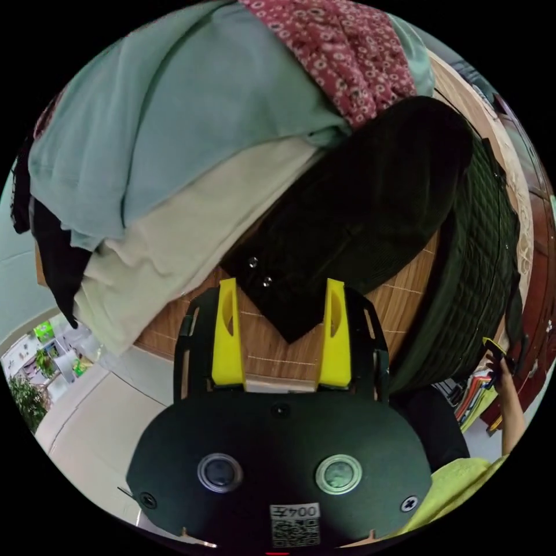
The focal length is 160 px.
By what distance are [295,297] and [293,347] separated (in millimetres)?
59

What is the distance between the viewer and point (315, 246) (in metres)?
0.152

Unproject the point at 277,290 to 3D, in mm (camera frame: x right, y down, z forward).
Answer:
(-2, 7, 160)

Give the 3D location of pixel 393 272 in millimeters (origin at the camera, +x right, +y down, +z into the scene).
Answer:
(119, -12, 146)

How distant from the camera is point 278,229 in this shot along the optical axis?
14.8 cm

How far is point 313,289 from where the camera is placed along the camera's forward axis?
0.159 metres

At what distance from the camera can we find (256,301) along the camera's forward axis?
162mm

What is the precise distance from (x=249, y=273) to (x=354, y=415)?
13.8 centimetres

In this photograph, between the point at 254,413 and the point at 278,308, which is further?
the point at 278,308

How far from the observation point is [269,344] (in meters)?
0.175

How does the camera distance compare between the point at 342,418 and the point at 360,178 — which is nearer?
the point at 342,418

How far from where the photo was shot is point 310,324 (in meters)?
0.167

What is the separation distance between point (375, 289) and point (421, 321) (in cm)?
10.1

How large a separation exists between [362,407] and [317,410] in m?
0.017

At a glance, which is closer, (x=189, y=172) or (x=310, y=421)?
(x=310, y=421)

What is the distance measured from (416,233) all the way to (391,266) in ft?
0.160

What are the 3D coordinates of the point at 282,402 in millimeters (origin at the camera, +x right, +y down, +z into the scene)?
(1, 41, 48)

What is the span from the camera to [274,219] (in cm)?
14.6

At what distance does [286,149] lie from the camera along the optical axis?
11.8cm

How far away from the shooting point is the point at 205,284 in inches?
6.19

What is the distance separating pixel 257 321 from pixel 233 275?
54 millimetres
